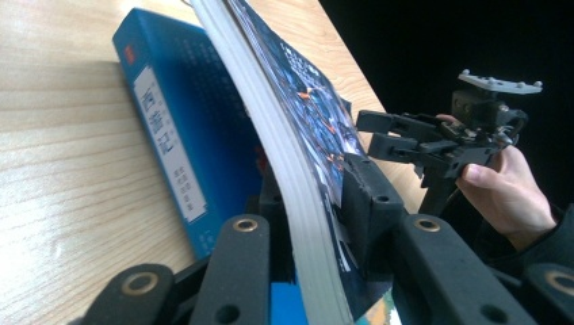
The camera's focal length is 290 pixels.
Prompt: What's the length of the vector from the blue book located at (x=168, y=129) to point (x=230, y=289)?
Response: 4.7 inches

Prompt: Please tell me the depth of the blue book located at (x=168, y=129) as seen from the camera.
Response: 6.0 inches

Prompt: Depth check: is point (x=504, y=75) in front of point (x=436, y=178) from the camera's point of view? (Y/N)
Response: N

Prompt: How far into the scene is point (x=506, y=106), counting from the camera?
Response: 11.1 inches

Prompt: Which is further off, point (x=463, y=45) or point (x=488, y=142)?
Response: point (x=463, y=45)

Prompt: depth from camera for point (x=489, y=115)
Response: 10.9 inches

